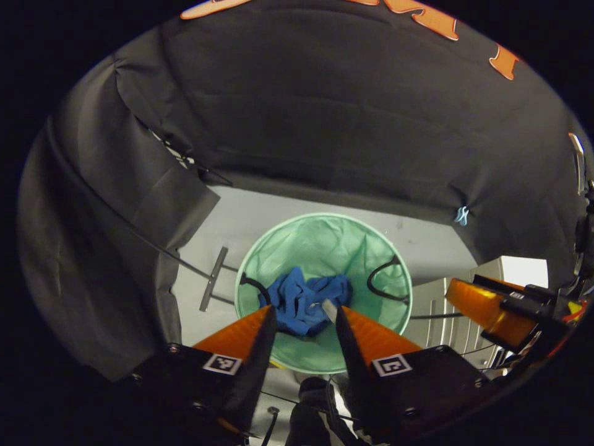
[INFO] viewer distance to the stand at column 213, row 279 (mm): 239
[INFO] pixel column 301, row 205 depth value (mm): 284
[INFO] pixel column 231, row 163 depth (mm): 240
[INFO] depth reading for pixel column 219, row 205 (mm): 277
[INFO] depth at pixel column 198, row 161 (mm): 238
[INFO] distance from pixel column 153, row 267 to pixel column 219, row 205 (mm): 140
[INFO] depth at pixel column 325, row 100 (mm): 152
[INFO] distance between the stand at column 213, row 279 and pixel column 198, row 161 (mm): 182
